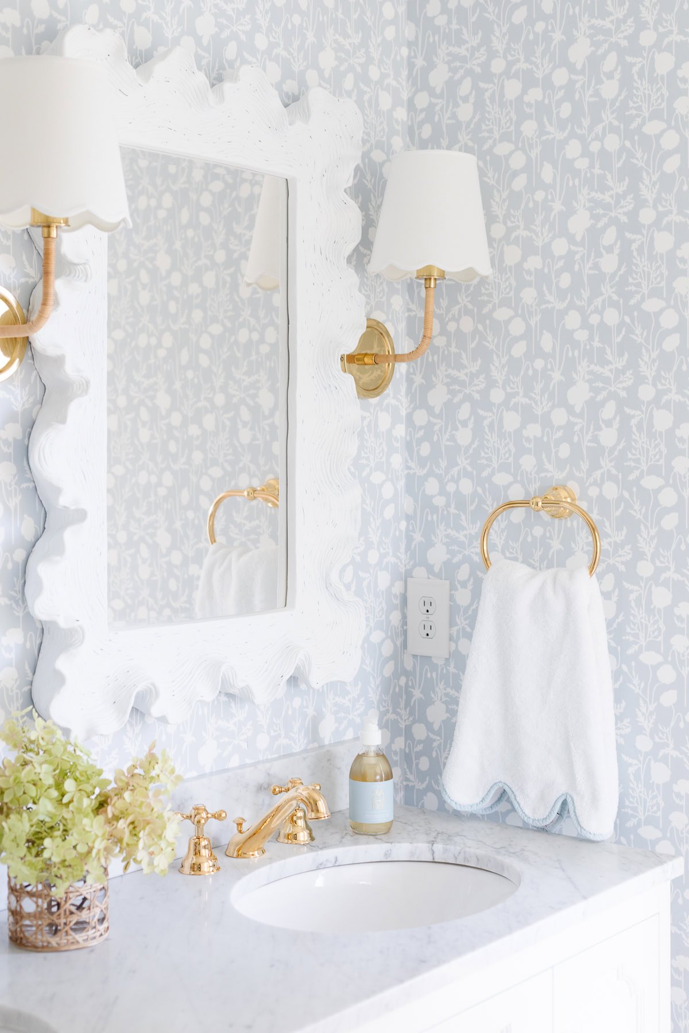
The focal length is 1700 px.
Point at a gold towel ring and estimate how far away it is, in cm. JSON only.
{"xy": [552, 507], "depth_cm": 244.7}
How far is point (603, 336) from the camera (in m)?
2.401
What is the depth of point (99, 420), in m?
2.135
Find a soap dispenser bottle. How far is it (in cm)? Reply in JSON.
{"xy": [371, 784], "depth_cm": 237.6}
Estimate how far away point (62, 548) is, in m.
2.100
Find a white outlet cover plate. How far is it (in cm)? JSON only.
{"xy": [436, 618], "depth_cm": 260.4}
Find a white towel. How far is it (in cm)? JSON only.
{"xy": [537, 703], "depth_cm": 239.9}
